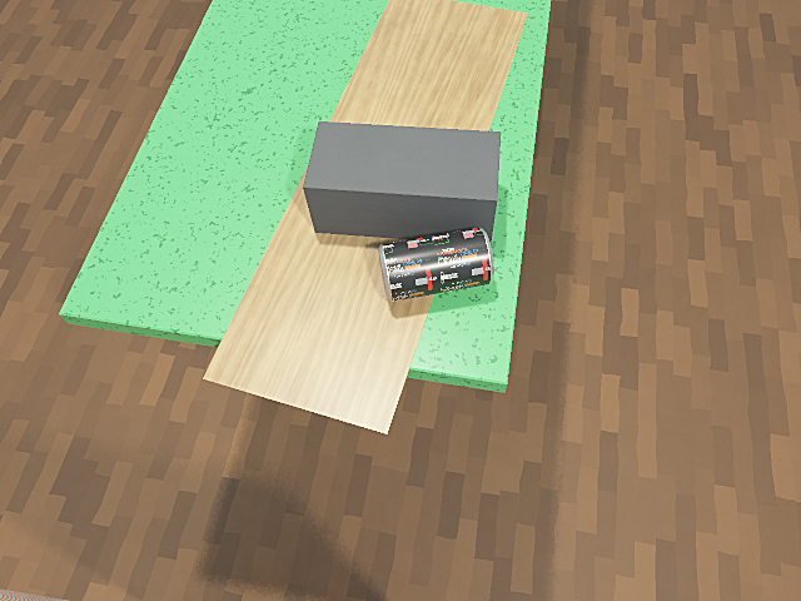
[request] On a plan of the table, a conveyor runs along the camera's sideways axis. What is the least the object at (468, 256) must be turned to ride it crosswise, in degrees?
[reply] 84
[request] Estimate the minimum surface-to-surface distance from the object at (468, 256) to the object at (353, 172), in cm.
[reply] 0.5
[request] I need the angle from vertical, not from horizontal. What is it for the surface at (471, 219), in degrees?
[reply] 0
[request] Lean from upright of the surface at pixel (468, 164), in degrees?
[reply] 90
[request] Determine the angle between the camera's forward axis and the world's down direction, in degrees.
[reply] 29
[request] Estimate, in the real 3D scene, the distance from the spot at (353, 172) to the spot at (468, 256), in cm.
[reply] 16.3
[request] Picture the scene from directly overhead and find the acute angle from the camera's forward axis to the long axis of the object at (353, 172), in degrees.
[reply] 79
